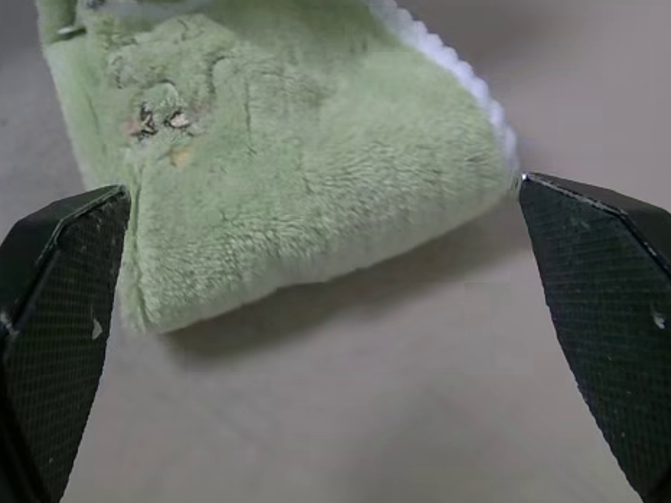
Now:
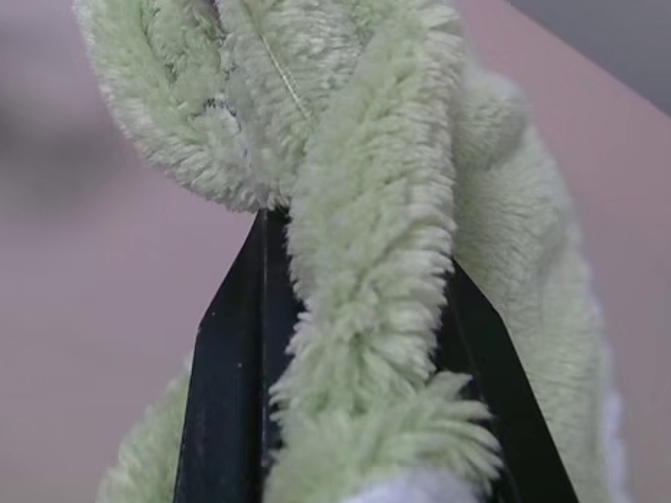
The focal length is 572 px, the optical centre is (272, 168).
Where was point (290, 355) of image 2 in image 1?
moved
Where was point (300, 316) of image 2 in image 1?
moved
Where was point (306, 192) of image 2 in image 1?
moved
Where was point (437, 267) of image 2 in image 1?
moved
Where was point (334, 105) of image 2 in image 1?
moved
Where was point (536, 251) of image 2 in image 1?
moved
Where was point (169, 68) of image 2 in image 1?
moved
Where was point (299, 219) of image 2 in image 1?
moved
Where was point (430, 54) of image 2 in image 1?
moved
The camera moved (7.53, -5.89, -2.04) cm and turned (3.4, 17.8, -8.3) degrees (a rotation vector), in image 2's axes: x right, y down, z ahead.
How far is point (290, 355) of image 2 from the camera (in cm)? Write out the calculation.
Same point in image 1: it moved, so can't triangulate
Estimated depth ~ 6.1 cm
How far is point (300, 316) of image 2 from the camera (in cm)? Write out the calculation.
Same point in image 1: it moved, so can't triangulate
Estimated depth ~ 6.3 cm
